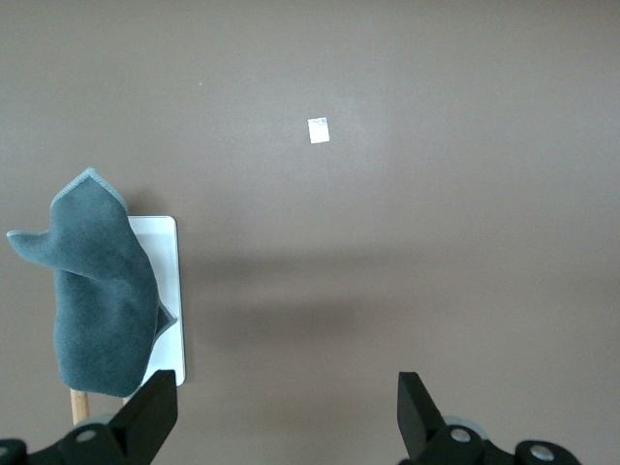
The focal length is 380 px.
[request] Find the left/right offset of the small white tag at (317, 126) relative to the tips of the gripper.
[reply] 1.5 centimeters right
[request] vertical distance from gripper axis to the white tray at (156, 232) (tool frame)?
[reply] 3.9 centimeters up
[request] What's the spacing between the jaw tips and the grey cloth at (112, 317)?
[reply] about 27.2 centimeters
